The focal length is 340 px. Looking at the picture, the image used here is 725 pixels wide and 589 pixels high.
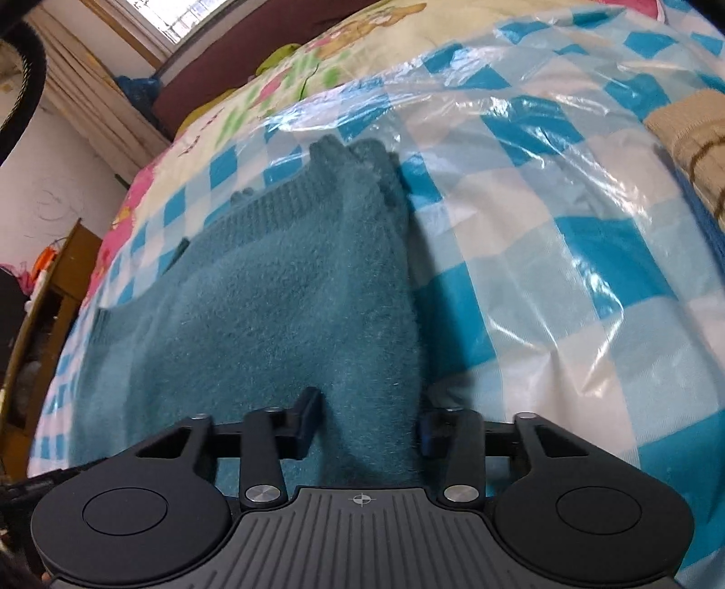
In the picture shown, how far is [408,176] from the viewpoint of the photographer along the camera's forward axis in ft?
0.739

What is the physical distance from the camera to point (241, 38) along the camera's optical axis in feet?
4.490

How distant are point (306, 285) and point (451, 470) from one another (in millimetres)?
128

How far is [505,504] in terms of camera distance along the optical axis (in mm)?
53

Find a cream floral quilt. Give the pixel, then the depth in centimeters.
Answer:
[317, 59], 55.5 centimeters

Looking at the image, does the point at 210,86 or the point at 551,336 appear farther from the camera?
the point at 210,86

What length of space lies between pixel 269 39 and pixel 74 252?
151.1 cm

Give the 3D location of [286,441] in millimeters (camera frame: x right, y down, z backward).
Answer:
(-23, 37, -93)

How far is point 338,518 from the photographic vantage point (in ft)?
0.171

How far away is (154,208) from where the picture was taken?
0.623 meters

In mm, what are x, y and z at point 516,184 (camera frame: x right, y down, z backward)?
(89, -75, -173)

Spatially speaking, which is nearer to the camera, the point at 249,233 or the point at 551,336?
the point at 551,336

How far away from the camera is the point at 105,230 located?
1757mm

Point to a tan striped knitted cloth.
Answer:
(693,136)

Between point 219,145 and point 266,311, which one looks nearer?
point 266,311

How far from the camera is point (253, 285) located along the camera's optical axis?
193 mm

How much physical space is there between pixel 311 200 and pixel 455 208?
0.088m

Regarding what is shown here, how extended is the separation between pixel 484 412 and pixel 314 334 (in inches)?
3.33

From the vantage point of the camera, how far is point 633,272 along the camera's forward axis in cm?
11.8
